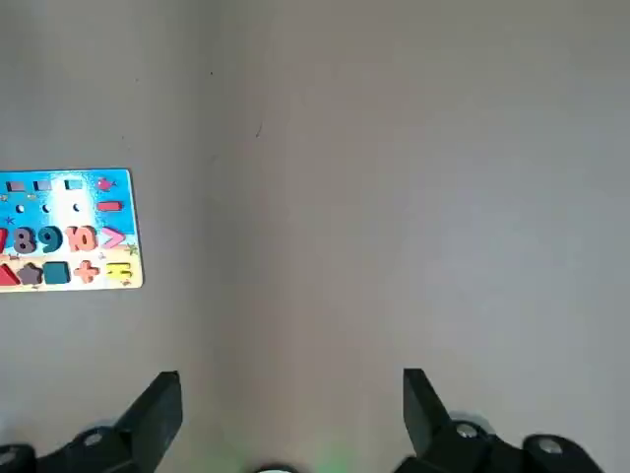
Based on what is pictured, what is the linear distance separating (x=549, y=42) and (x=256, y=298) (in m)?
0.549

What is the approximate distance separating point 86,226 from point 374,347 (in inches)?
18.61

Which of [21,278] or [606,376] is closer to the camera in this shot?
[21,278]

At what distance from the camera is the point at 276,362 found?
607 mm

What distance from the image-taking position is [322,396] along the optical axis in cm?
62.0

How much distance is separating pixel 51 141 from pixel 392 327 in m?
0.570

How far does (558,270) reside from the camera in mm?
581

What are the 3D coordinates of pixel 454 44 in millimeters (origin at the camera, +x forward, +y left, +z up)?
(516, -188, 264)

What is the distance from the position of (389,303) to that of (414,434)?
48.1 centimetres

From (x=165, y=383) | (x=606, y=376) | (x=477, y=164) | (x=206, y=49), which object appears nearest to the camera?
(x=165, y=383)

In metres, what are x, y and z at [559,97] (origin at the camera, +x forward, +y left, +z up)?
(0.530, -0.341, 0.198)

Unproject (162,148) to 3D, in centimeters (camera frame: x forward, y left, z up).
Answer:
(54.0, 21.8, 12.8)

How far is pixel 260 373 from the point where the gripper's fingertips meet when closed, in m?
0.491

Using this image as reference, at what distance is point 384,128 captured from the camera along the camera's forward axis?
21.18 inches

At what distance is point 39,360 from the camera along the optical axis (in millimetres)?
602

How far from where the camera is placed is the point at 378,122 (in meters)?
0.536

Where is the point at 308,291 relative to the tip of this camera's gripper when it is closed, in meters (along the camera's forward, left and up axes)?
(0.429, 0.003, -0.026)

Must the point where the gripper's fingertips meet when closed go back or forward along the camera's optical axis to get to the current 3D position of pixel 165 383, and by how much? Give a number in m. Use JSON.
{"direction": "back", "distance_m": 0.029}

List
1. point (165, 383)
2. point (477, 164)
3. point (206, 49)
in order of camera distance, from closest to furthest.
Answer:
point (165, 383) < point (206, 49) < point (477, 164)

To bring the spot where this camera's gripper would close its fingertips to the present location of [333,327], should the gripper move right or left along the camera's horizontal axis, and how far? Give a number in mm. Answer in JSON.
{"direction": "right", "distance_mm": 35}

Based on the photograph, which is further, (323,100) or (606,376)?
(606,376)

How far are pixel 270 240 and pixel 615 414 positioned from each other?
2.098ft

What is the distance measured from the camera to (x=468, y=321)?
59.7 centimetres

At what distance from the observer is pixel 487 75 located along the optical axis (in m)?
0.524

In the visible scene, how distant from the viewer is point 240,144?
0.540 meters

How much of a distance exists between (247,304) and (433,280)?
28.8 cm

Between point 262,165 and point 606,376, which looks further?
point 606,376
